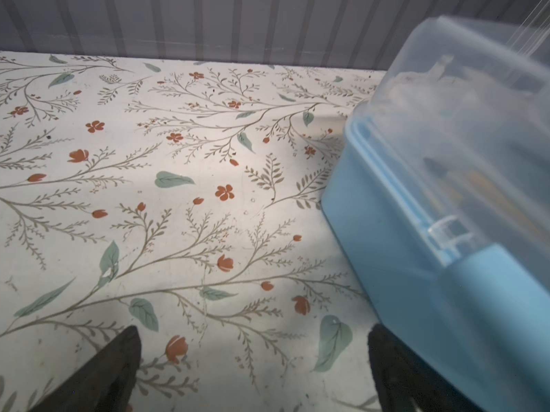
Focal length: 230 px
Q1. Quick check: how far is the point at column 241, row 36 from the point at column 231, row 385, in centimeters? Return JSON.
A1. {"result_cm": 42.1}

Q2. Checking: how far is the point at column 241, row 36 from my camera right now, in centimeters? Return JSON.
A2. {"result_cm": 36.5}

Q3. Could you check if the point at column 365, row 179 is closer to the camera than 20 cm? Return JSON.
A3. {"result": true}

